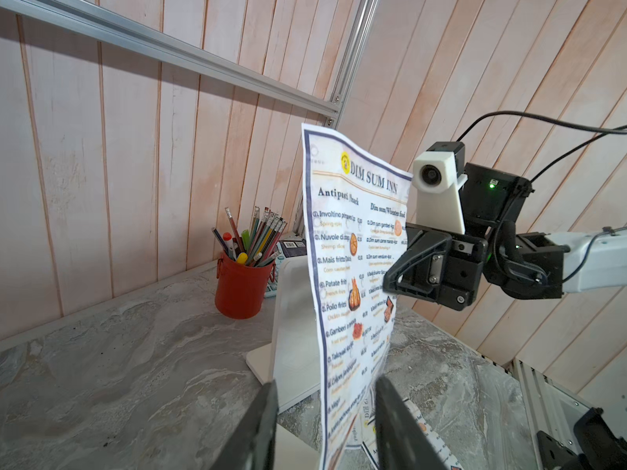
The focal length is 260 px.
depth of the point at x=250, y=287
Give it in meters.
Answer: Looking through the camera, the point at x=250, y=287 is about 0.475 m away.
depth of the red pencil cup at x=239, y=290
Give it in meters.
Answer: Looking through the camera, the red pencil cup at x=239, y=290 is about 0.473 m away.
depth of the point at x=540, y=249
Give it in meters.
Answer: Looking through the camera, the point at x=540, y=249 is about 0.289 m away.
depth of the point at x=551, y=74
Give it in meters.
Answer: Looking through the camera, the point at x=551, y=74 is about 0.541 m away.
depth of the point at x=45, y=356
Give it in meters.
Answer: Looking through the camera, the point at x=45, y=356 is about 0.356 m away.
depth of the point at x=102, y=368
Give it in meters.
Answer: Looking through the camera, the point at x=102, y=368 is about 0.363 m away.
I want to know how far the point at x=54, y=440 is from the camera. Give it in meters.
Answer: Seen from the camera, the point at x=54, y=440 lies at a depth of 0.290 m.
